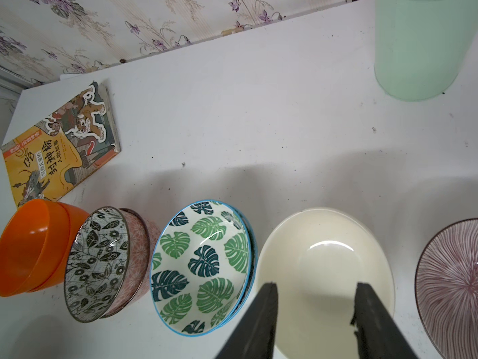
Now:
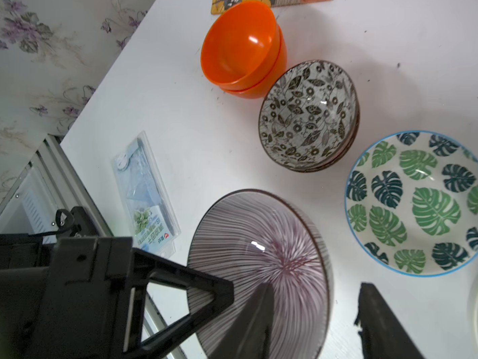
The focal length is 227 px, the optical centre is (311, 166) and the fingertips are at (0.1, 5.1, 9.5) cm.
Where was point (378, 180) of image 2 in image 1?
[195, 261]
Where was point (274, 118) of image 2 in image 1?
[87, 280]
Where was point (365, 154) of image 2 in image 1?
[156, 255]
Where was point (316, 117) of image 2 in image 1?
[127, 251]
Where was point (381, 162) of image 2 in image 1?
[183, 248]
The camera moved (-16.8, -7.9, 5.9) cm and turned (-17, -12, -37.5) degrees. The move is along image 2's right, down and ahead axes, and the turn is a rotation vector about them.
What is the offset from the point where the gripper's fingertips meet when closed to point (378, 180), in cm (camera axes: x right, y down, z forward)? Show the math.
Same point in image 1: (195, 261)
Lens distortion: small
Corrected for the turn = (195, 261) rotated by (17, 12, 37.5) degrees = (241, 124)
Shift in x = 241 − 378 = -137 px
Pixels from centre = 241 − 311 = -70 px
Depth = (focal length × move right − pixels from centre × move ahead) ÷ shift = (227 × (-16.8) − (-70) × 5.9) ÷ (-137) = (-3813.6 − (-413)) ÷ (-137) = -3400.6 ÷ (-137) = 24.8 cm
Right of the camera = (x − centre x) × depth ÷ focal length = (378 − 311) × 24.8 ÷ 227 = 7.3 cm
Down from the camera = (y − centre y) × depth ÷ focal length = (180 − 166) × 24.8 ÷ 227 = 1.5 cm
From the fingertips = (right, down, depth) − fingertips = (7.3, 1.5, 24.8) − (0.1, 5.1, 9.5) = (7.2, -3.6, 15.3) cm
If I closed now, would that point be between the fingertips? no
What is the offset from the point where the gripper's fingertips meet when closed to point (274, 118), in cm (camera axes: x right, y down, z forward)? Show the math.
Same point in image 1: (87, 280)
Lens distortion: small
Corrected for the turn = (87, 280) rotated by (17, 12, 37.5) degrees = (166, 82)
Shift in x = 166 − 274 = -108 px
Pixels from centre = 166 − 311 = -145 px
Depth = (focal length × move right − pixels from centre × move ahead) ÷ shift = (227 × (-16.8) − (-145) × 5.9) ÷ (-108) = (-3813.6 − (-855.5)) ÷ (-108) = -2958.1 ÷ (-108) = 27.4 cm
Right of the camera ≈ -4.5 cm
Down from the camera ≈ -5.3 cm
From the fingertips = (right, down, depth) − fingertips = (-4.5, -5.3, 27.4) − (0.1, 5.1, 9.5) = (-4.6, -10.4, 17.9) cm
If I closed now, would that point be between the fingertips? no
